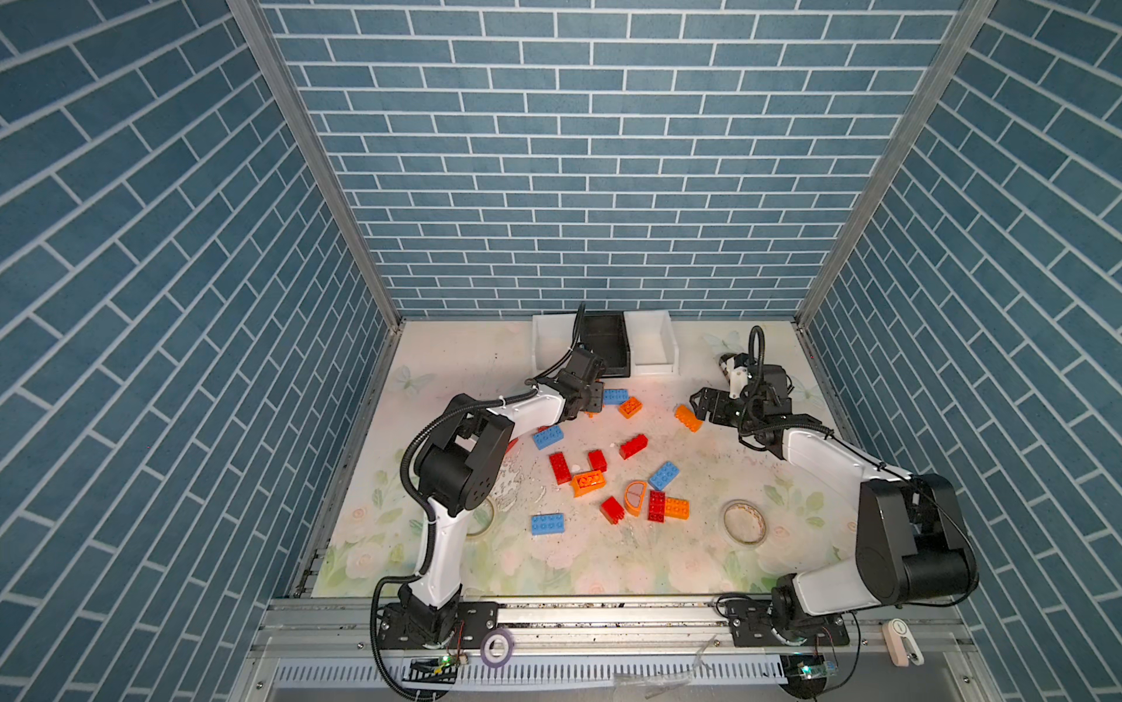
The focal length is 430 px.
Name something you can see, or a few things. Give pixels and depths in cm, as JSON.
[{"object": "small red lego", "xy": [596, 459], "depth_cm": 93.4}, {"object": "red lego", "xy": [635, 446], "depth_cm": 96.3}, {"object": "orange lego", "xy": [678, 508], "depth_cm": 87.0}, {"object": "orange arch lego", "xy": [636, 491], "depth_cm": 87.9}, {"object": "orange lego near bins", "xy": [629, 408], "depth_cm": 103.0}, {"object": "red tall lego", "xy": [559, 466], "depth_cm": 92.9}]
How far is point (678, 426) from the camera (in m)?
1.019
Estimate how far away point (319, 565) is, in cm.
82.3
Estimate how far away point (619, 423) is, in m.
1.026
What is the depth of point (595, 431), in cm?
100.6
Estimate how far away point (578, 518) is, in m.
0.878
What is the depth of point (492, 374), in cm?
110.2
